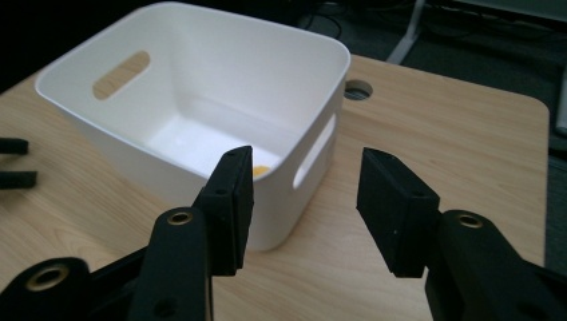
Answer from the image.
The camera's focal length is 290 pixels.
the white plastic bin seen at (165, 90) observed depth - 39.9 centimeters
